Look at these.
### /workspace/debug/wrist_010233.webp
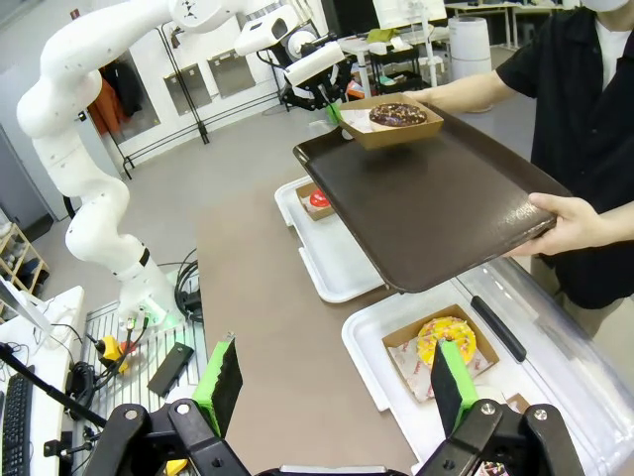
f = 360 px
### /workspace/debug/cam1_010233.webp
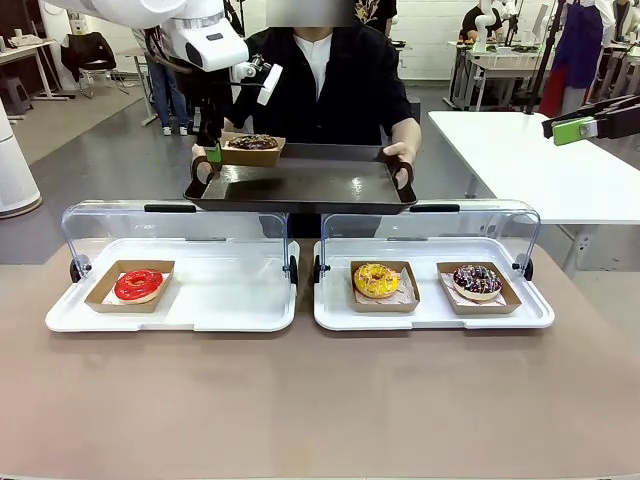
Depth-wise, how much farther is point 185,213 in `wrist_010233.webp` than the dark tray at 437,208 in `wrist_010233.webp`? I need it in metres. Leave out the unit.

2.16

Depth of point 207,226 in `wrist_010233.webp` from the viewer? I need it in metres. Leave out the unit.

0.99

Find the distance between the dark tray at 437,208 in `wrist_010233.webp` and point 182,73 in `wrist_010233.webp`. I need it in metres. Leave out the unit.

3.81

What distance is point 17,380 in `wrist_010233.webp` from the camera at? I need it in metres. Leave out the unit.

0.78

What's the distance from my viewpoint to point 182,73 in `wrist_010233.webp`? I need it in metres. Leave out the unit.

3.41

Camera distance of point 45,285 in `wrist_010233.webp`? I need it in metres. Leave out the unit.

2.41

